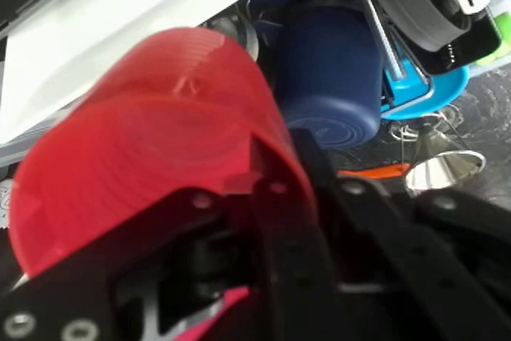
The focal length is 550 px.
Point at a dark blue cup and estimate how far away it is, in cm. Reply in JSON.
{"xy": [326, 48], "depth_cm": 44.3}
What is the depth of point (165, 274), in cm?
11.0
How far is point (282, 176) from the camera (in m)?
0.13
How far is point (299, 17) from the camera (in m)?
0.47
